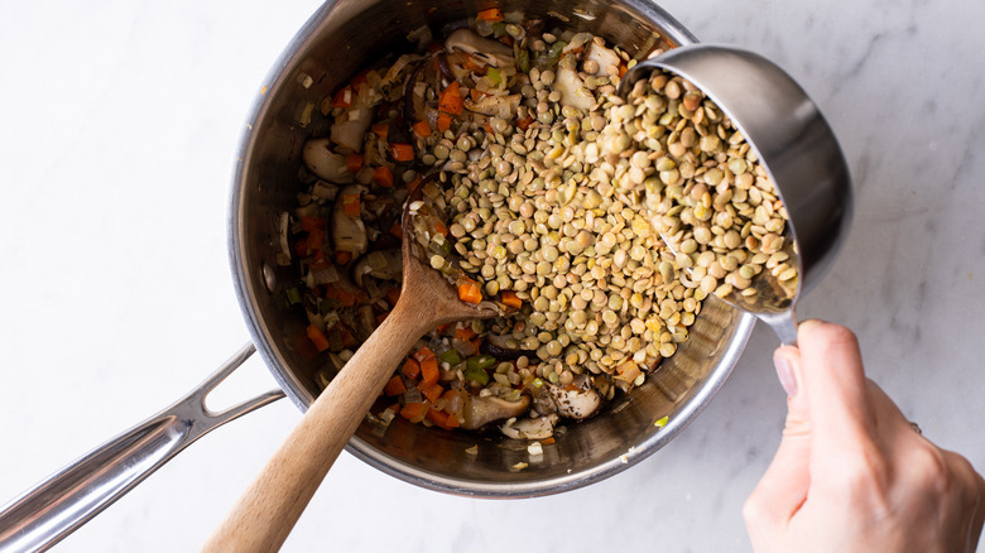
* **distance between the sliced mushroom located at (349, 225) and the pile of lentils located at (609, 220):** 10.2 cm
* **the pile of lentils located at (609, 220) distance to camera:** 32.3 cm
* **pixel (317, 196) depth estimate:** 34.6 cm
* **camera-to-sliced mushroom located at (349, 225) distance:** 34.4 cm
